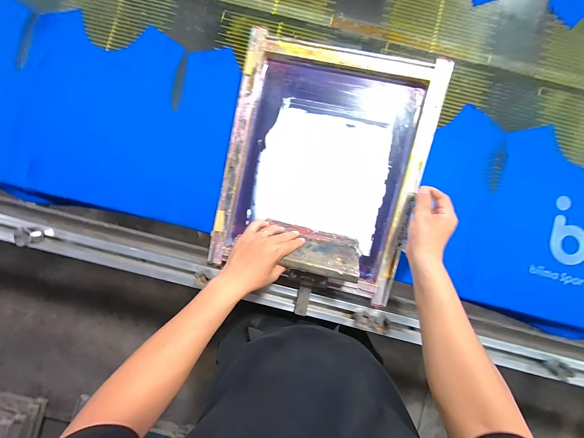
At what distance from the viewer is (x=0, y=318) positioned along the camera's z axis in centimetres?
128.3

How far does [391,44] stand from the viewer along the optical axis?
60.2 cm

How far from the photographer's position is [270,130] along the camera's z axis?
536mm

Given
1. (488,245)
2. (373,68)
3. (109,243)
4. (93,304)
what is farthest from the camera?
(93,304)

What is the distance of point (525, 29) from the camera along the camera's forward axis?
2.015 ft

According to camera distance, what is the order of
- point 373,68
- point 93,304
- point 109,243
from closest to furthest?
point 373,68, point 109,243, point 93,304

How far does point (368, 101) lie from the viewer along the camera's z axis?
1.716ft

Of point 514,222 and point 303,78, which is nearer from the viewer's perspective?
point 303,78

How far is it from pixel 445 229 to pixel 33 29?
1026 mm

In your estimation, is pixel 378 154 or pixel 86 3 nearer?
pixel 378 154

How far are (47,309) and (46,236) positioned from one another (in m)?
1.12

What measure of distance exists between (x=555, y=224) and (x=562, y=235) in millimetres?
29

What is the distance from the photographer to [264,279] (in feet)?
1.37

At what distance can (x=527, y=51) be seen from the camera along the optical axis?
60.9 centimetres

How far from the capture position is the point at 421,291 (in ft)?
1.33

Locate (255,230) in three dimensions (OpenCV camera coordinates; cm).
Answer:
(-6.5, 2.1, 44.7)

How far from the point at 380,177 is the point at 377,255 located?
0.17 m

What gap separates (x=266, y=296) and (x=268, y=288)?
0.072ft

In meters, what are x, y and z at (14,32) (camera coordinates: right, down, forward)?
(-0.670, -0.451, 0.600)

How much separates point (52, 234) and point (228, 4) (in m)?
0.69

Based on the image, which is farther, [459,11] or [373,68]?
[459,11]

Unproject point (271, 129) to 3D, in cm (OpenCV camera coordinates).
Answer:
(-4.5, -19.4, 53.6)

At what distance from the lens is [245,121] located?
1.709ft
